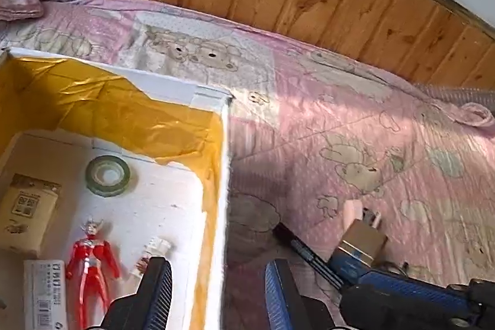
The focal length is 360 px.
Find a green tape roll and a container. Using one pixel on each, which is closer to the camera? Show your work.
Green tape roll: at (110, 175), depth ≈ 37.8 cm
Container: at (222, 199), depth ≈ 25.0 cm
Depths: 25.0 < 37.8
Closer: container
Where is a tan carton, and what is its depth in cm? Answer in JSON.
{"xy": [24, 214], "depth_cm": 29.8}
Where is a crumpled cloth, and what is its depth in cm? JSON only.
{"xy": [0, 0], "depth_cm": 47.0}
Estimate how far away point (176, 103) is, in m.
0.340
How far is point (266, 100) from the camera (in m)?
0.535
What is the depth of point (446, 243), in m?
0.456
